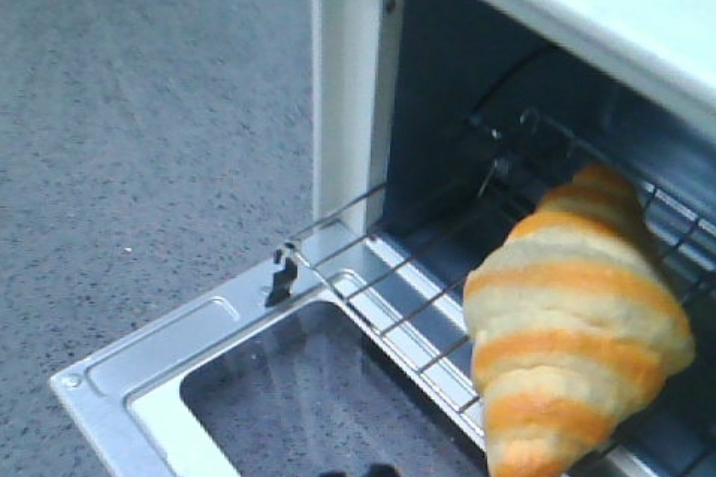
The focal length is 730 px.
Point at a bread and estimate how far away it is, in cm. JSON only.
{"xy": [579, 329], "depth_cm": 24.4}
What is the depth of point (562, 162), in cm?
43.0
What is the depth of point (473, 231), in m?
0.399
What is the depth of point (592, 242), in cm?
26.1
